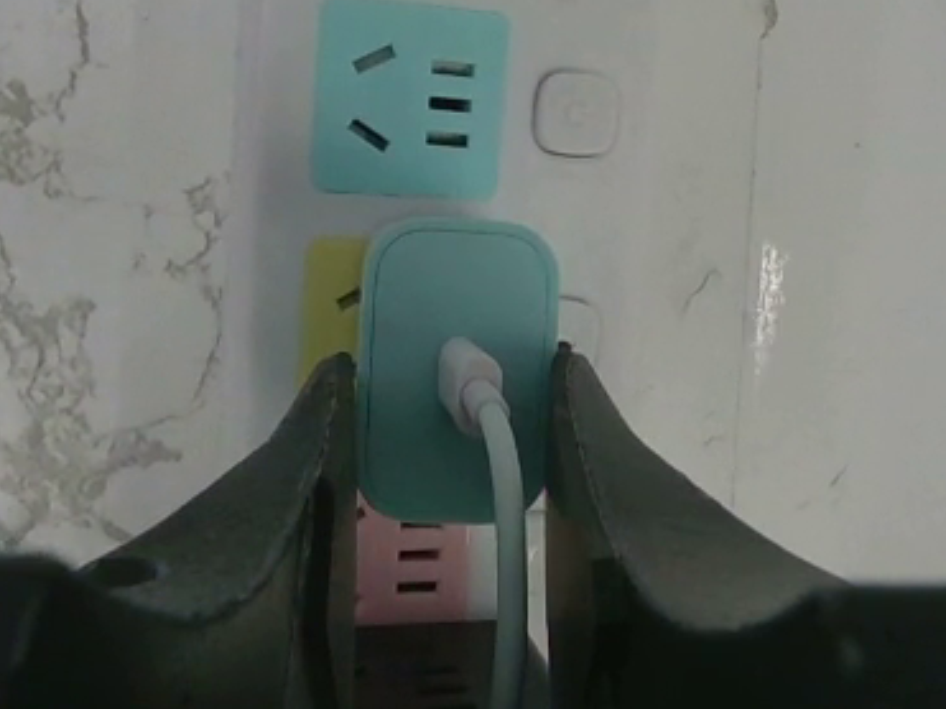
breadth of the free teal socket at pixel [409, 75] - 3.9 centimetres.
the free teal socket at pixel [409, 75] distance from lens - 20.1 centimetres.
